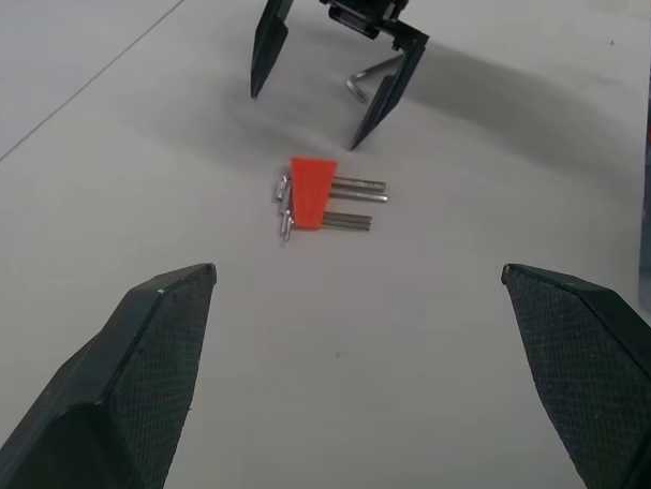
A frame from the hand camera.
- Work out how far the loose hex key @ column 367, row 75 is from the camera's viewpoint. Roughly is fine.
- Depth: 320 millimetres.
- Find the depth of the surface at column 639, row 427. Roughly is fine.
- 61 millimetres or so.
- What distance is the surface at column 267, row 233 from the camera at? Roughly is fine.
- Depth: 243 millimetres.
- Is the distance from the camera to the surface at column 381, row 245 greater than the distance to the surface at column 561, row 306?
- Yes
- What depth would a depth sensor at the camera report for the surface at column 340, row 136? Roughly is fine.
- 286 millimetres, roughly.
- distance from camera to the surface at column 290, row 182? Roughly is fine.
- Its depth is about 258 millimetres.
